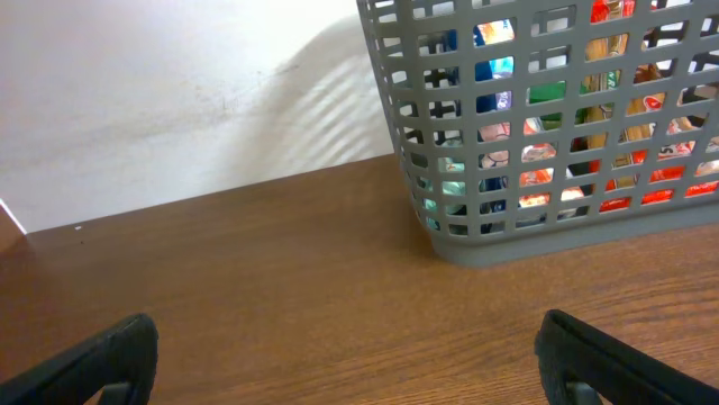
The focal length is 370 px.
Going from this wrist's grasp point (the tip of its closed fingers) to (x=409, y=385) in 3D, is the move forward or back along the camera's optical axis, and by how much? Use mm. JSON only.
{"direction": "forward", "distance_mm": 169}

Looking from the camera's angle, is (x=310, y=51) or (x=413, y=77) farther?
(x=310, y=51)

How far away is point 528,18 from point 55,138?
0.672m

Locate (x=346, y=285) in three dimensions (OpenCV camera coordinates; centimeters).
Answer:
(-1.4, 8.2, 36.9)

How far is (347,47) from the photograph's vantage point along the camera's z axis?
1.781 ft

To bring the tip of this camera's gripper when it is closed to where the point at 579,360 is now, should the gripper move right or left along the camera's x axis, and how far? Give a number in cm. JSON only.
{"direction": "right", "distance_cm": 4.8}

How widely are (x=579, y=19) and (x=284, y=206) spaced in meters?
0.418

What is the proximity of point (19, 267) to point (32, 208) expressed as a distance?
0.131 meters

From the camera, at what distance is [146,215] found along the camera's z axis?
0.604m

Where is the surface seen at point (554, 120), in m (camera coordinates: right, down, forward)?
(0.146, -0.062, 0.273)

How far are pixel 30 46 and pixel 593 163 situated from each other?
705 millimetres

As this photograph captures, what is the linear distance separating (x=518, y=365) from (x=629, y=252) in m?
0.169

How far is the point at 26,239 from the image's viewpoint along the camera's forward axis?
0.615 metres

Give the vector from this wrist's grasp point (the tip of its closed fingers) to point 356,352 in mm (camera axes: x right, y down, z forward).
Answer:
(-2, 88, 202)

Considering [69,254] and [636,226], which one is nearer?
[636,226]

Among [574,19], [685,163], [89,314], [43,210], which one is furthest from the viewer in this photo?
[43,210]

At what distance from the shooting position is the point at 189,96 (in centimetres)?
55.4

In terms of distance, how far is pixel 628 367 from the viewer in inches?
2.53

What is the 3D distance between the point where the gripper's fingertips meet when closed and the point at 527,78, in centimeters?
21.9

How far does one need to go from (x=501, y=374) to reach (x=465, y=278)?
10.1 centimetres

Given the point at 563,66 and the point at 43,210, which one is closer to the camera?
the point at 563,66

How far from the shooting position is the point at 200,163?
607mm

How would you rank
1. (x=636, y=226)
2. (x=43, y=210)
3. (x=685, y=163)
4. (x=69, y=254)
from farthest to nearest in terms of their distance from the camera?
(x=43, y=210) > (x=69, y=254) > (x=636, y=226) > (x=685, y=163)

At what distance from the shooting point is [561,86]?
27.0cm

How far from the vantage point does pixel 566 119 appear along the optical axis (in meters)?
0.261

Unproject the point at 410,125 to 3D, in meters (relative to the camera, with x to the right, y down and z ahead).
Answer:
(0.039, -0.060, 0.283)

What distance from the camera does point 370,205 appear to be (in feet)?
1.628
